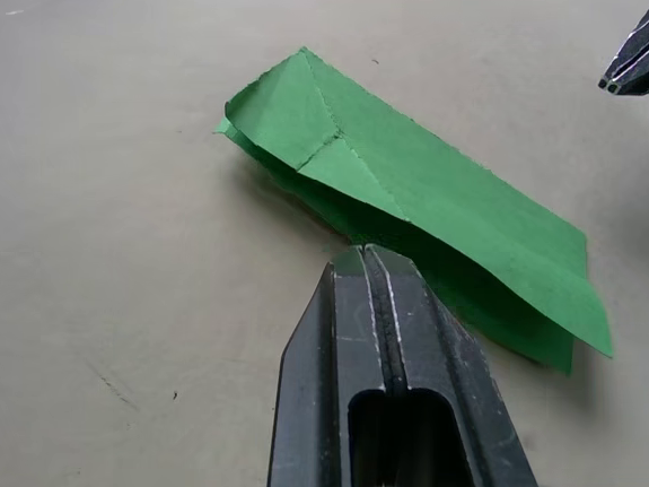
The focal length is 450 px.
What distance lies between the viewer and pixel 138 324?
123 mm

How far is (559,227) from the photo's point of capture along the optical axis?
7.11 inches

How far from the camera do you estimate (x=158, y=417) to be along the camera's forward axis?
0.113m

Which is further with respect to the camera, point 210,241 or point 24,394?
point 210,241

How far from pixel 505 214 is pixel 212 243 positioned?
0.350ft

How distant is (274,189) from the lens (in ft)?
0.507

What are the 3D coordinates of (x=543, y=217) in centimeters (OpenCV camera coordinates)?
(8.9, -1.1, 17.9)

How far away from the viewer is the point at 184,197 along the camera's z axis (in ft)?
0.473

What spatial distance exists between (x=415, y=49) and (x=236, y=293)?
0.153 metres

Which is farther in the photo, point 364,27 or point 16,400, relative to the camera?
point 364,27

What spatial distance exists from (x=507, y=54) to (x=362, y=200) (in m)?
0.162

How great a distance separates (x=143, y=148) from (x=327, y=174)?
64 mm

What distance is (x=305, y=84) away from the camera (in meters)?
0.146

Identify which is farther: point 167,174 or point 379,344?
point 167,174

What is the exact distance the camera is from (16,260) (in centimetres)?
12.1

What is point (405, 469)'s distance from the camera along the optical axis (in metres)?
0.062

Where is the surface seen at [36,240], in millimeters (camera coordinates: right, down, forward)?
(-81, -1, 125)

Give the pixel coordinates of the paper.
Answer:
(420, 194)
